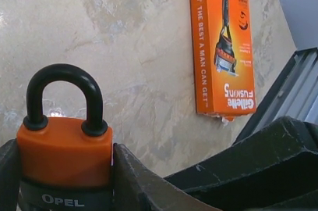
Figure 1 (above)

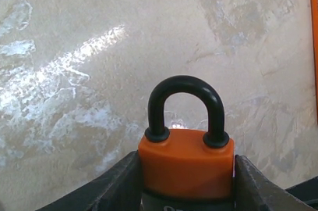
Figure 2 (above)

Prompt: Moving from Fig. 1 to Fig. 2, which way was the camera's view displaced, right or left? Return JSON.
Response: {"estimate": "left"}

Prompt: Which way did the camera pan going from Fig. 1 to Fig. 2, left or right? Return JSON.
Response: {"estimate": "left"}

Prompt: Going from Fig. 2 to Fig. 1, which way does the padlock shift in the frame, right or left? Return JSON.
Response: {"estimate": "left"}

